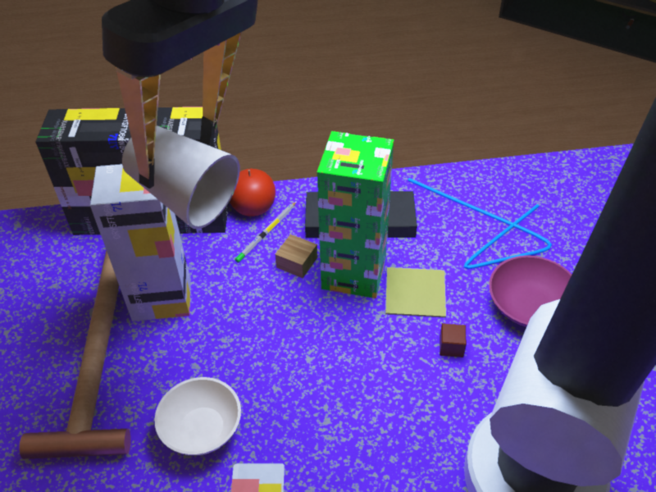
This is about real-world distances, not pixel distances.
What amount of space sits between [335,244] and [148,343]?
257mm

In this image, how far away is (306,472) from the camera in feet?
2.502

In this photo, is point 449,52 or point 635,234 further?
point 449,52

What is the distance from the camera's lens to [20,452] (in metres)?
0.761

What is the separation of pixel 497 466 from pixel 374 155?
0.349 metres

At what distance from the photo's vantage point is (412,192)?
1.012m

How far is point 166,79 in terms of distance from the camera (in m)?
2.419

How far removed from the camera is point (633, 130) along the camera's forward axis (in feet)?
7.230

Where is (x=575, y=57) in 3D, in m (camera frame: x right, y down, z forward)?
(0.844, -0.642, 2.469)

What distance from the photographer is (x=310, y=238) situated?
0.987m

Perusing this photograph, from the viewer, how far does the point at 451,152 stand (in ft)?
7.046

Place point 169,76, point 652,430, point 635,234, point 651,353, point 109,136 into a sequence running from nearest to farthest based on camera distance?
1. point 635,234
2. point 651,353
3. point 652,430
4. point 109,136
5. point 169,76

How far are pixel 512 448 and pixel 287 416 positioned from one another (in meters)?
0.277

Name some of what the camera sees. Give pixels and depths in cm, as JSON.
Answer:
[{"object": "block", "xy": [296, 256], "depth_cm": 93.0}, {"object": "tile", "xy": [416, 292], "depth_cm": 91.8}]

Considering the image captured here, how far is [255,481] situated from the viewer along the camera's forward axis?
75.6cm

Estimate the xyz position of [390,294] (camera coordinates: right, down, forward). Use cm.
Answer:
(7.9, 6.2, 91.6)

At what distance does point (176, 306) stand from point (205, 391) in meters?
0.126

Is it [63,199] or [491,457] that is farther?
[63,199]
